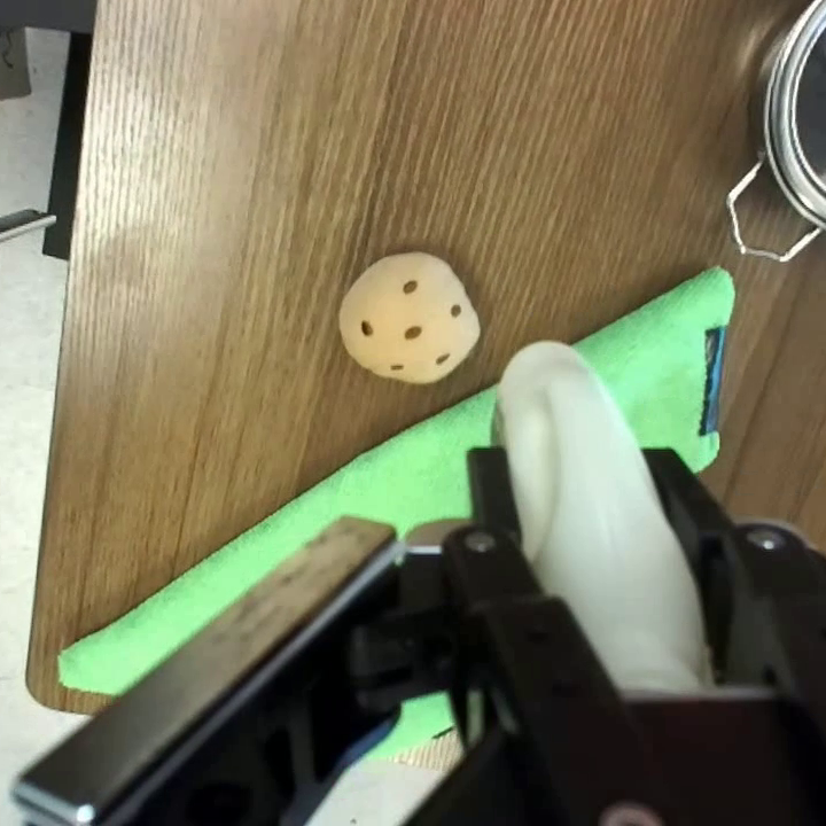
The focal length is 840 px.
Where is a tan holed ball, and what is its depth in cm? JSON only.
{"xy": [408, 317], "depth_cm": 31.3}
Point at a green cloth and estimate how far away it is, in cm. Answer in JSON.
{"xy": [398, 489], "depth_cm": 36.0}
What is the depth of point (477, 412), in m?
0.348
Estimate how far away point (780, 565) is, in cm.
12.2
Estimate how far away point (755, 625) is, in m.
0.108
